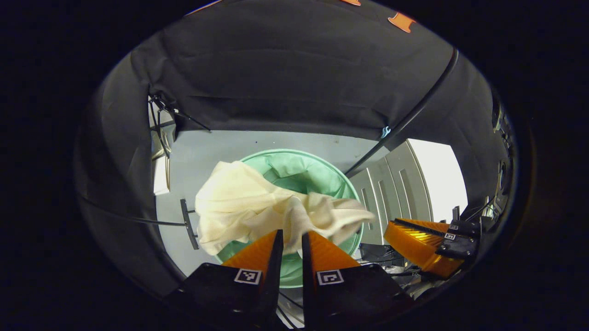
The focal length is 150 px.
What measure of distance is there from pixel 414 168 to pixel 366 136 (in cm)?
80.0

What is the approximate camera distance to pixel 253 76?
58.0 cm

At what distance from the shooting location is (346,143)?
1092 millimetres

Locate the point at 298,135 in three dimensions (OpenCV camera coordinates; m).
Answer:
(0.032, -0.261, 1.031)

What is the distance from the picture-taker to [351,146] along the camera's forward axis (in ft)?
3.581

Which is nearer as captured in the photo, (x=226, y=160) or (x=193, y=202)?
(x=193, y=202)

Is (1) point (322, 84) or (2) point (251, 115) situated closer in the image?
(1) point (322, 84)

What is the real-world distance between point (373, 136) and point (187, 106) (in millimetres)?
1409

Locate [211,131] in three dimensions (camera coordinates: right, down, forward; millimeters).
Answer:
(-587, -296, 900)

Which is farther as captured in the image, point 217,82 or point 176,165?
point 176,165

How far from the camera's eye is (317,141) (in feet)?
3.423

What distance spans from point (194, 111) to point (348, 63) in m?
0.937

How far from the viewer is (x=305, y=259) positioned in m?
0.093

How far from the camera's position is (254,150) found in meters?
0.907

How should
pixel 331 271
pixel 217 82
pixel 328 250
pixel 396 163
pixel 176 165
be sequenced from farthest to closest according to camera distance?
pixel 176 165, pixel 217 82, pixel 396 163, pixel 328 250, pixel 331 271

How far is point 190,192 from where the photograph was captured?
26.92 inches

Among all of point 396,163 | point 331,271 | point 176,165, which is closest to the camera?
point 331,271

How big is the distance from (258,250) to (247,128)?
976 mm

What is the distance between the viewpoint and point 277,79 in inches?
23.94

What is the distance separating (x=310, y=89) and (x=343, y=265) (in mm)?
802

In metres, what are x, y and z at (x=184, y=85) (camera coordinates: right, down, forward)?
(-0.613, -0.521, 0.518)

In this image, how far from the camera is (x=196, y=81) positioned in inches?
20.56

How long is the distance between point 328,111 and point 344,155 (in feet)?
1.285
